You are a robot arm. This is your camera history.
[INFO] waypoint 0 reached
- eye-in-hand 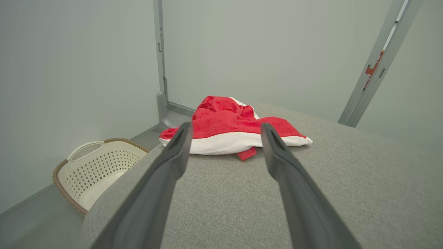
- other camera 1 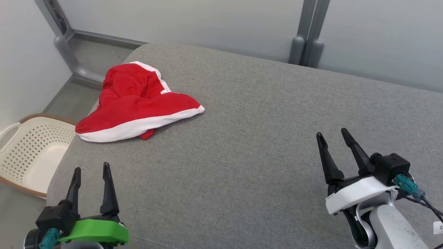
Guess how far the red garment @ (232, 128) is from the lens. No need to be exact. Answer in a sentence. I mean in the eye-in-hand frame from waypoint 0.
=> I'd say 12 in.
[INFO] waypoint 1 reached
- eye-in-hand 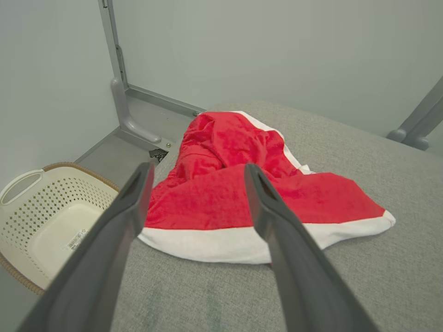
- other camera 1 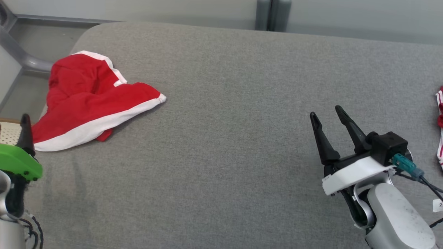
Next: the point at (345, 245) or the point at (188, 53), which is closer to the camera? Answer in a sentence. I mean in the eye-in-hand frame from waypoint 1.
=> I'd say the point at (345, 245).
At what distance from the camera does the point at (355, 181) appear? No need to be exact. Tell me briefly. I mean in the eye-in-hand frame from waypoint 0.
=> Roughly 11 in.
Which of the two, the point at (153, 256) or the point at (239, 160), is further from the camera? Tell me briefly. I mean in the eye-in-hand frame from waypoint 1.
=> the point at (239, 160)
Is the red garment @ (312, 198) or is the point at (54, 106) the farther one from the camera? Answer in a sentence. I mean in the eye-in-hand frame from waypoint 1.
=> The farther one is the point at (54, 106).
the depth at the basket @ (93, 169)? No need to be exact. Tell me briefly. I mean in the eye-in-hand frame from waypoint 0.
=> 24 in or so.
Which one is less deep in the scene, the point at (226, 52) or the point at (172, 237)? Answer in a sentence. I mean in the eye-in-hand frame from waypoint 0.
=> The point at (172, 237) is closer to the camera.
